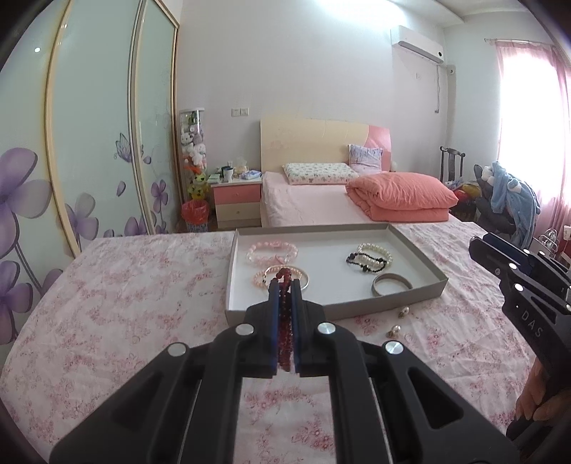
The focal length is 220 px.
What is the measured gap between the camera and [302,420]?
0.474ft

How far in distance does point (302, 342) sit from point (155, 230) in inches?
69.85

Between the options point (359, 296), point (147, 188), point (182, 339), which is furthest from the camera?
point (147, 188)

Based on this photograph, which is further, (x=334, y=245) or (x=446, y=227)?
(x=446, y=227)

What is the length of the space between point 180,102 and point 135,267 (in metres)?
2.14

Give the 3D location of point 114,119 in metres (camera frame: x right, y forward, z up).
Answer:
(-1.012, 0.874, 0.675)

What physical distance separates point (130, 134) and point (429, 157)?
3.36m

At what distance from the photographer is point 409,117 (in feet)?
7.11

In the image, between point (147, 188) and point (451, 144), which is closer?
point (147, 188)

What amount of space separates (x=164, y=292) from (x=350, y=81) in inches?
100.50

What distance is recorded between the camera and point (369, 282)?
0.32m

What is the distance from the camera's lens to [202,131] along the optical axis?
1.81 m

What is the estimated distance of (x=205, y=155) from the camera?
2.08 m

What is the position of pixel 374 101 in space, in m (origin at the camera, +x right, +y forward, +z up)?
(1.032, 2.042, 1.504)

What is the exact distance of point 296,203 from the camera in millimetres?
1474

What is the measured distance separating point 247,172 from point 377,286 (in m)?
1.94

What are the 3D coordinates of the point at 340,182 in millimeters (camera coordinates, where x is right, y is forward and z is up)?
(500, 1886, 449)

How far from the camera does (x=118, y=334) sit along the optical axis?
0.675ft

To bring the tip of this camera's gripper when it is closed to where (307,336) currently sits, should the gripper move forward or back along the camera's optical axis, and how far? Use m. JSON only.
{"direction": "back", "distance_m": 0.061}

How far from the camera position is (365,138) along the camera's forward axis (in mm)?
2160

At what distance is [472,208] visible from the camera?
1733 millimetres

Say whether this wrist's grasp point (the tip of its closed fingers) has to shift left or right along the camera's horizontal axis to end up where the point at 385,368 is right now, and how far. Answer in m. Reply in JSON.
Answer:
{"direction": "right", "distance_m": 0.031}

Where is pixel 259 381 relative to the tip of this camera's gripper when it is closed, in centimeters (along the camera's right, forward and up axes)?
(-2.5, 5.4, -11.6)

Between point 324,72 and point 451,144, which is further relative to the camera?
point 451,144

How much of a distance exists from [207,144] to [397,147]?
2224 mm

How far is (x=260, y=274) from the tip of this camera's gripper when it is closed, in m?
0.21

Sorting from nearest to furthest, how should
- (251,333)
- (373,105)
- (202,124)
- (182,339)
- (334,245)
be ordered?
(251,333) < (182,339) < (334,245) < (202,124) < (373,105)
